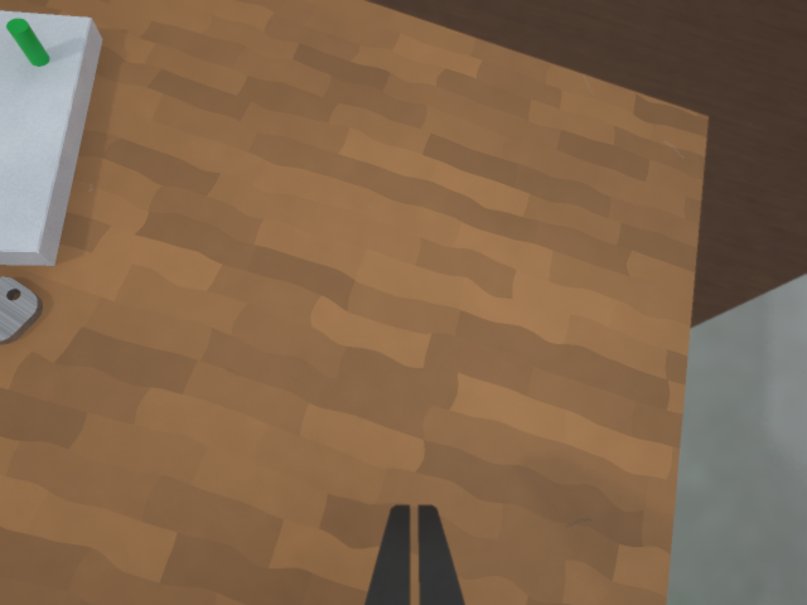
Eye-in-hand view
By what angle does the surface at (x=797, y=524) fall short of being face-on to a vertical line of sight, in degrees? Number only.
90
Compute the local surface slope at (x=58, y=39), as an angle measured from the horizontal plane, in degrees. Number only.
0
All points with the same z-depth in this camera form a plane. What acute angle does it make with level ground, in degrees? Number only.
22
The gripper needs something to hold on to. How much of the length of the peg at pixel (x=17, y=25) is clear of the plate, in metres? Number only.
0.014
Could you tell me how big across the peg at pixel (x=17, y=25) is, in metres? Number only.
0.007
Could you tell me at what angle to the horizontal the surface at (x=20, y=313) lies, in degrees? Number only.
0
